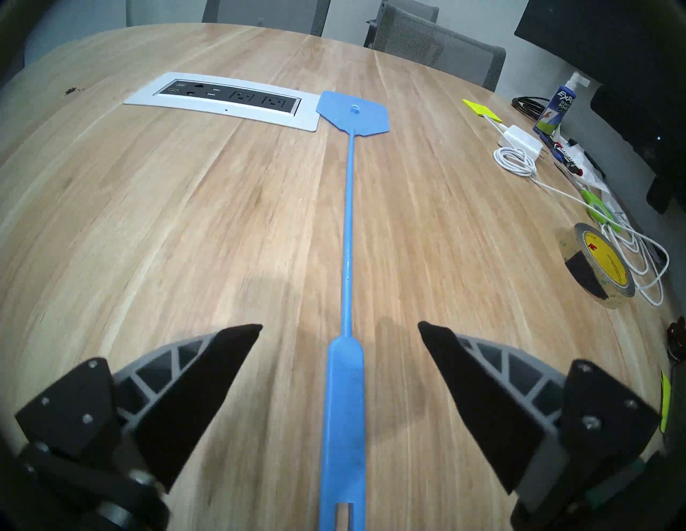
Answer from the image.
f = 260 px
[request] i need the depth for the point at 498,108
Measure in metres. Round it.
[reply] 0.62
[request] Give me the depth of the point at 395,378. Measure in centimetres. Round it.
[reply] 15
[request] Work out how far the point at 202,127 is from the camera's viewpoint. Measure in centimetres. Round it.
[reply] 26
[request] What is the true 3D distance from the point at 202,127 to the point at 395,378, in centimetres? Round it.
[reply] 30
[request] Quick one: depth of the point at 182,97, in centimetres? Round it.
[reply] 29
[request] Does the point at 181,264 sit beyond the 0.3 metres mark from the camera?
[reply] nope
